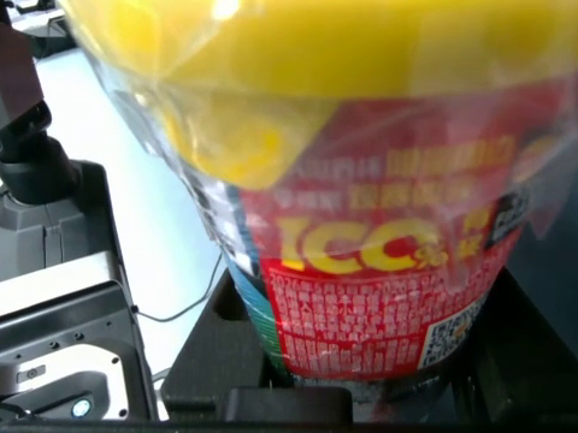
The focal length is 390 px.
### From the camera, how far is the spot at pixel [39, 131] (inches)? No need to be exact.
21

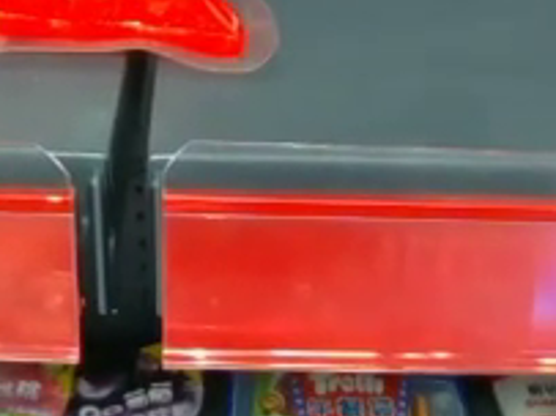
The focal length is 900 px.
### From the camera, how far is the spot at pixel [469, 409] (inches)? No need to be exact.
25

